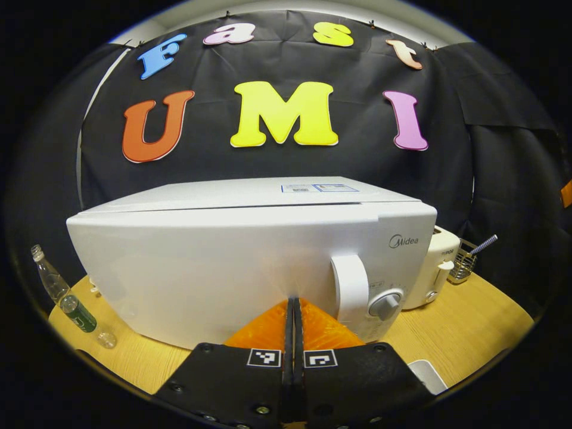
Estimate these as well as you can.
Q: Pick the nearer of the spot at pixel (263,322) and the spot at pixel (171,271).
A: The spot at pixel (263,322).
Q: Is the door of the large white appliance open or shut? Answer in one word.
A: Shut
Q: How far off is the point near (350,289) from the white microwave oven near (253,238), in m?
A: 0.074 metres.
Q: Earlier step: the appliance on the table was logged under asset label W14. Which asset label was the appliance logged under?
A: The appliance was logged under asset label W14.
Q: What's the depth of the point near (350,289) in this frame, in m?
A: 0.110 metres.
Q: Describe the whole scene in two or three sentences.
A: A white Midea appliance with a handle and a knob on its front sits on a light wooden table, with a cream appliance to its right and bottles to its left. Colourful letters hang on a black cloth backdrop behind it. A gripper with orange fingers and black-and-white markers is in the foreground.
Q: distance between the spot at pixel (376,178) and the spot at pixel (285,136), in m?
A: 0.358 metres.
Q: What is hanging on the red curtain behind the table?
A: The curtain is black; colourful letters hang on it.
